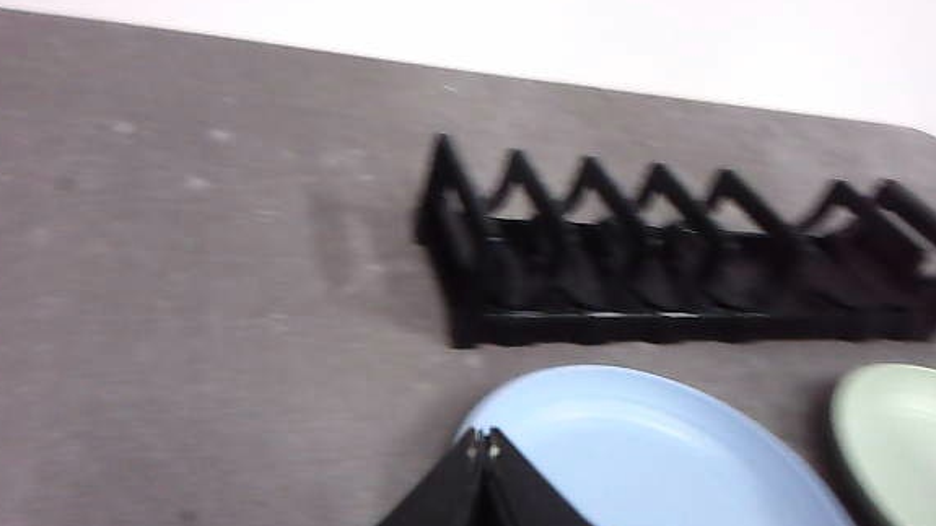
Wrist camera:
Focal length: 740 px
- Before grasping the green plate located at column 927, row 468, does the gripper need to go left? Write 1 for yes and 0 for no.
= 0
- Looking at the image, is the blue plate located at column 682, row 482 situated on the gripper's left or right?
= right
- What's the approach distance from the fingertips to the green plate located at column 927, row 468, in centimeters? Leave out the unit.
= 27.4
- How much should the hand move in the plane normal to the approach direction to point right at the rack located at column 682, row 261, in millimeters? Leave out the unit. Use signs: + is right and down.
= [+137, +78]
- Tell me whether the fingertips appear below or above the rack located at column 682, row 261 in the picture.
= below
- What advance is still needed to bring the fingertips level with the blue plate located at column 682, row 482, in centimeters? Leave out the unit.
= 21.4
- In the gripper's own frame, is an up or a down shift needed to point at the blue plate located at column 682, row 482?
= down
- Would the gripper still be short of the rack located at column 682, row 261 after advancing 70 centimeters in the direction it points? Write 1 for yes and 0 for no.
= 0
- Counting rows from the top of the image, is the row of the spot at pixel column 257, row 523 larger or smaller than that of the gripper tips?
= larger
